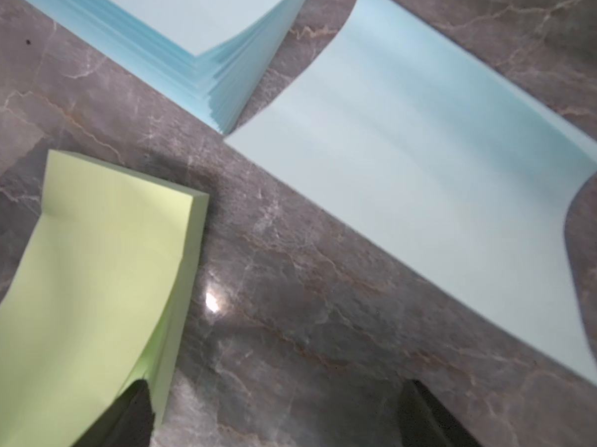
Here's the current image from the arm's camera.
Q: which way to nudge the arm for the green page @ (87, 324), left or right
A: The green page @ (87, 324)? left.
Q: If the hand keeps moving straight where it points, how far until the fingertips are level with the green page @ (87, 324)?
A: The green page @ (87, 324) is 0.4 in ahead.
